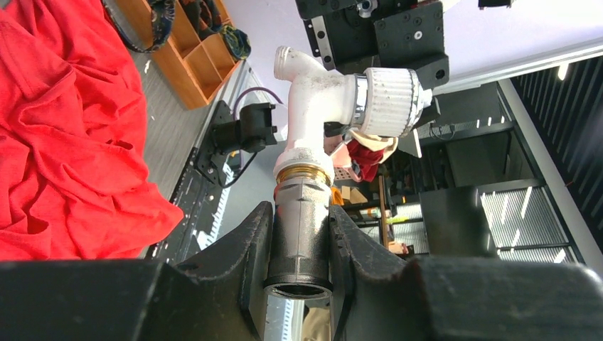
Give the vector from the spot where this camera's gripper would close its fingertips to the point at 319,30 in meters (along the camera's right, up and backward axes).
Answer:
(0.017, 0.129, -0.089)

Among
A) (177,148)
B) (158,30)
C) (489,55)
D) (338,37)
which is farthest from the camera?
(489,55)

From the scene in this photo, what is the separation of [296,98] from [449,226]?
4.04 meters

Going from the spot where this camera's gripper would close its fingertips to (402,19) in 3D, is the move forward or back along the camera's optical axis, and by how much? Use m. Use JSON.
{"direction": "forward", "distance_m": 0.076}

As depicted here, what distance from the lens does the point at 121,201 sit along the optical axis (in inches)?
16.28

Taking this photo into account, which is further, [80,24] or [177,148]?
[177,148]

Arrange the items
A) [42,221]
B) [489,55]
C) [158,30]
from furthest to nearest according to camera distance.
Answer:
[489,55]
[158,30]
[42,221]

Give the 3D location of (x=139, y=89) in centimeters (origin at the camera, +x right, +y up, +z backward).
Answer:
(-23.2, 11.9, -43.8)

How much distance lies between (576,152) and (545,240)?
104.2 cm

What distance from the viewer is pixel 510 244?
3.53m

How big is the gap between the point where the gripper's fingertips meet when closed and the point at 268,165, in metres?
0.74

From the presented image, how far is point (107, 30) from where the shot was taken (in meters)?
0.43

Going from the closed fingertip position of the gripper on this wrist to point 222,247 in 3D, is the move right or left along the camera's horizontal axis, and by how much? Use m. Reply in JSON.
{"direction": "left", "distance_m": 0.020}

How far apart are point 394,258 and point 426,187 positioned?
461.0cm

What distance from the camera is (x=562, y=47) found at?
0.76 metres

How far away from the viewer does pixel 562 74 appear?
347.0 centimetres

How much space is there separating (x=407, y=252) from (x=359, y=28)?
2.98m

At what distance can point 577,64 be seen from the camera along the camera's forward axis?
3.21m

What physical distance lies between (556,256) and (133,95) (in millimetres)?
4330

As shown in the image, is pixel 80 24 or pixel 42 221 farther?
pixel 80 24

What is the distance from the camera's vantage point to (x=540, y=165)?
12.241ft

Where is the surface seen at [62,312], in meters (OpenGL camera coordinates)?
(-0.024, -0.014, -0.031)

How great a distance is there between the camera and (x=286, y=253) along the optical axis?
0.11 metres

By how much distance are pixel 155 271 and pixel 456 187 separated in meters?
4.37

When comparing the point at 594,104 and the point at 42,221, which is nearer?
the point at 42,221

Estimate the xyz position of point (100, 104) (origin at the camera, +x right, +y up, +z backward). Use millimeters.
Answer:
(-255, 86, -387)

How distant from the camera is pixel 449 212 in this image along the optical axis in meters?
3.79
